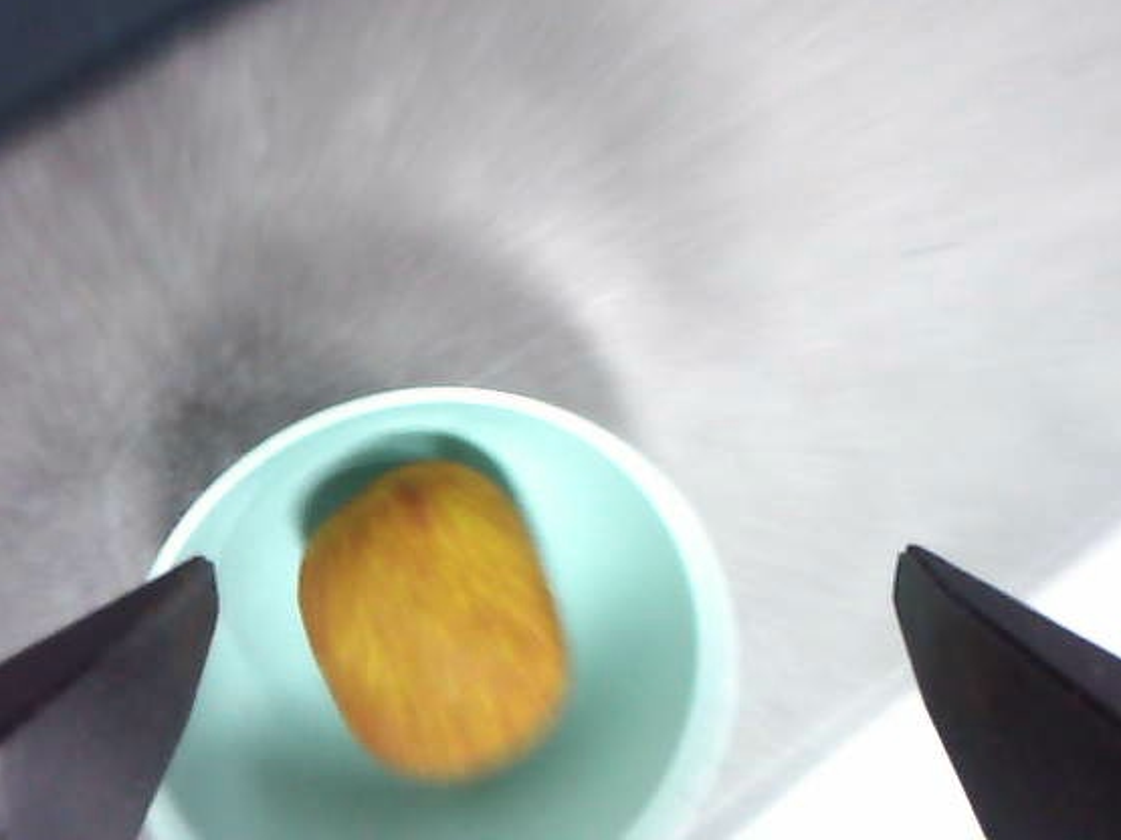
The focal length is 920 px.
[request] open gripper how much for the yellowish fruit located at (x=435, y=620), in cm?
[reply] 5.5
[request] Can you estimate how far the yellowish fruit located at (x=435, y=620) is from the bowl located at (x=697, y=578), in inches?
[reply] 2.4
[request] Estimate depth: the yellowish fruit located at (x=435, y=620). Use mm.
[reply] 205
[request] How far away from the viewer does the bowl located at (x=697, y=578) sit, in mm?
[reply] 213
